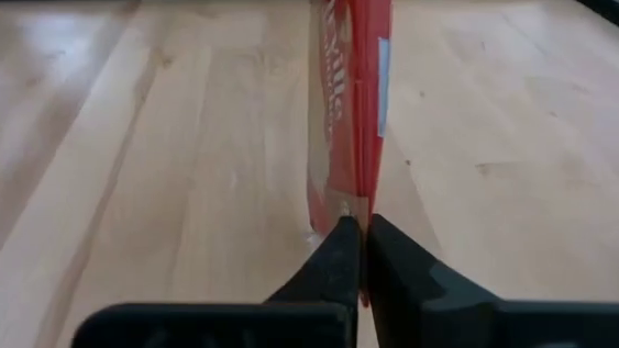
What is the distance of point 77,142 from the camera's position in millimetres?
245

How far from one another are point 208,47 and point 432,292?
329 mm

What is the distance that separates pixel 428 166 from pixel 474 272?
0.076 meters

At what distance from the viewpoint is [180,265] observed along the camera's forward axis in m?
0.182

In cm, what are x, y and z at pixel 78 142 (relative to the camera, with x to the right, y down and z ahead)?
(-15.7, -2.2, 24.5)

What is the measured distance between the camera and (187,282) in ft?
0.577

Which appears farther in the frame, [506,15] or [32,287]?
[506,15]

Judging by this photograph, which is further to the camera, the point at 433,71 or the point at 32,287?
the point at 433,71

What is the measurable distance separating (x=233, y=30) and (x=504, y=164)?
0.281 metres

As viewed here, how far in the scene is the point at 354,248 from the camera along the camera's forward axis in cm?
8.0

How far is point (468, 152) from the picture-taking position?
23.9cm

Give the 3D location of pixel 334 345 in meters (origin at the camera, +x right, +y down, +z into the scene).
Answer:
(0.003, 0.017, 0.036)

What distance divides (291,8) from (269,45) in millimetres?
90

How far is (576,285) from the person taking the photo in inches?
6.82

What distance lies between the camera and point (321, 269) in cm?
7.0

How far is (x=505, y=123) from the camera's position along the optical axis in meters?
0.261

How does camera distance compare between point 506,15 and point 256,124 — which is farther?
point 506,15

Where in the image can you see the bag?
[349,101]
